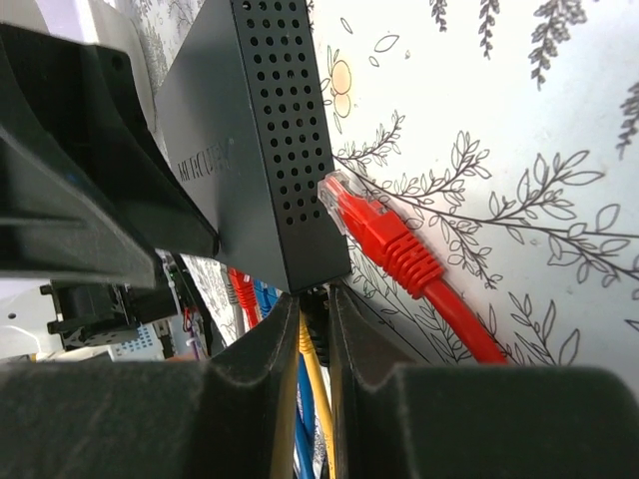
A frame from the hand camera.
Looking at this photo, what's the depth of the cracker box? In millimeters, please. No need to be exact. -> I can't answer that: there isn't a cracker box in the photo.
